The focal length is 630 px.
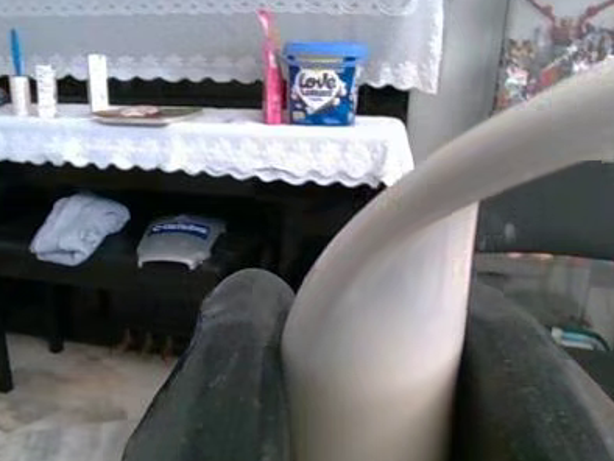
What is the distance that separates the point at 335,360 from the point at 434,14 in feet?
4.672

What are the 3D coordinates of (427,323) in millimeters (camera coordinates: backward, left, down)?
(-65, -12, 10)

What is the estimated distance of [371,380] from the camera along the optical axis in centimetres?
6.6

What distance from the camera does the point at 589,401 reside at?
6.4 centimetres

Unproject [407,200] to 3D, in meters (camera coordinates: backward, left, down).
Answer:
(-0.062, -0.010, -0.003)

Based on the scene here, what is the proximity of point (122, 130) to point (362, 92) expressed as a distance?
54.5 centimetres

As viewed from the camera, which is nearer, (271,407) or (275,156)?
(271,407)

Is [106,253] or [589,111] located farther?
[106,253]

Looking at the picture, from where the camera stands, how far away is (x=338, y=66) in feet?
4.174

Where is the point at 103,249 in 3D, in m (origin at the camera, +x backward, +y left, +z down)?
(-1.332, 0.440, 0.041)

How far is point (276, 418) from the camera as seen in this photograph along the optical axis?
0.214 ft

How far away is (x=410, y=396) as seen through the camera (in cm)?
6.8

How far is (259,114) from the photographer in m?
1.422

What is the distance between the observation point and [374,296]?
0.064m

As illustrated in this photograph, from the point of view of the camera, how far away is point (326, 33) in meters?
1.428

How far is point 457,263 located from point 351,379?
1.6 centimetres

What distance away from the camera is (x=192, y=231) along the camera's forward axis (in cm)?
134.6

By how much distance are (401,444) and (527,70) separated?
1624mm

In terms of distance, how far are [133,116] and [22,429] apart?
0.750 metres

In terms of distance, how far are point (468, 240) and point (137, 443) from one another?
0.041 meters

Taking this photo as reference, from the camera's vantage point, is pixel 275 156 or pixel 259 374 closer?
pixel 259 374
